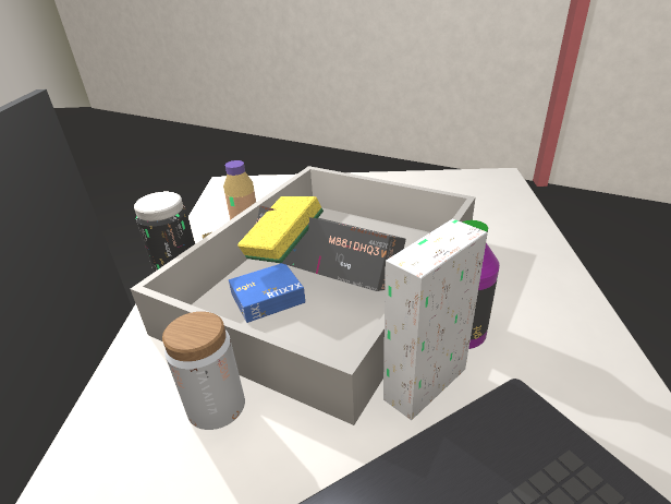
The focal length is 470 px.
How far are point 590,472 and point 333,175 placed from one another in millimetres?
575

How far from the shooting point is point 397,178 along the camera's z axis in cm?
96.5

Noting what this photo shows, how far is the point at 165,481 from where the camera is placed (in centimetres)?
42.8

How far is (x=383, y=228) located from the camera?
79.3 centimetres

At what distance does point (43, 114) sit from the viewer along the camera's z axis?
0.930m

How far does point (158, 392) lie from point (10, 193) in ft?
1.804

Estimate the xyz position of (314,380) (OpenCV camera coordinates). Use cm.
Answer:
(-2.1, 12.8, 46.4)

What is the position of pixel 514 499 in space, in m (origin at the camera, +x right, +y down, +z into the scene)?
(0.151, 0.208, 0.385)

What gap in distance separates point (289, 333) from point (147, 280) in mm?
184

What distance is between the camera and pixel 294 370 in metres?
0.473

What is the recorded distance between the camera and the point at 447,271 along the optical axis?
0.400 meters

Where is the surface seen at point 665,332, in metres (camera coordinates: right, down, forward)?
(1.325, 0.322, 1.862)

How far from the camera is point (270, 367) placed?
1.616 ft

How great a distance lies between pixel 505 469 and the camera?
40.8 cm

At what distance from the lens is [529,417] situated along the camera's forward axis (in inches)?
17.85

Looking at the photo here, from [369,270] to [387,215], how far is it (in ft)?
0.745

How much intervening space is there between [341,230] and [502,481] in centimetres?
34.3

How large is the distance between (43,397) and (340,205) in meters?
0.673
